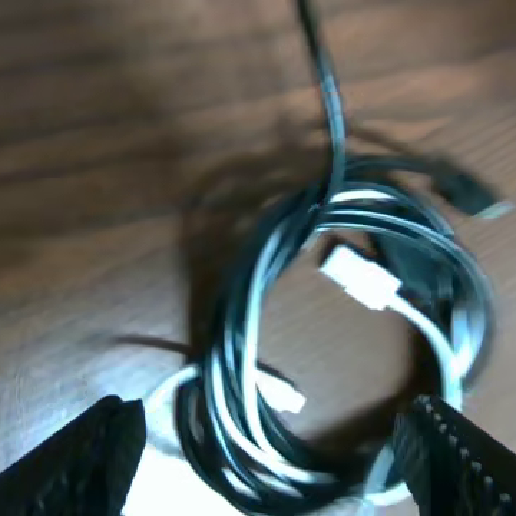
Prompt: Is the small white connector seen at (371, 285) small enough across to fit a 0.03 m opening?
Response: Yes

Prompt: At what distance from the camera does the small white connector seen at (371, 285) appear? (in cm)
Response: Approximately 17.0 cm.

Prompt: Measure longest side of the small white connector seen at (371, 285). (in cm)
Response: I'd guess 2.8 cm.

